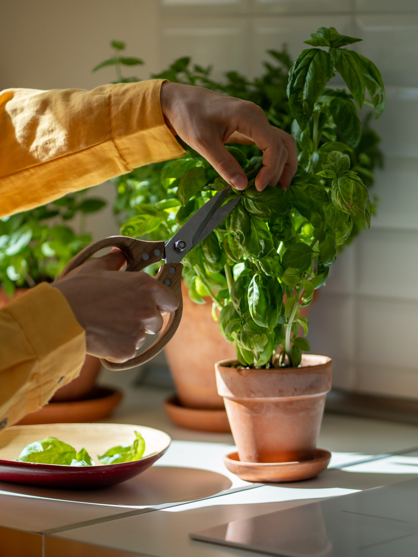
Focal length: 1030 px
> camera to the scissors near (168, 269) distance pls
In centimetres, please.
94.5
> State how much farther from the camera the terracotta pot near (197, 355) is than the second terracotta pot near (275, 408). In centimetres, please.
25.6
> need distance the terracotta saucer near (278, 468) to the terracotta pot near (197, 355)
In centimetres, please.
28.7
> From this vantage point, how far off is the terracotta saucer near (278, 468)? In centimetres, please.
103.6
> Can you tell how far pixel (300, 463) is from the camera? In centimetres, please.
103.9
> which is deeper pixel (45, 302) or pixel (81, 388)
pixel (81, 388)
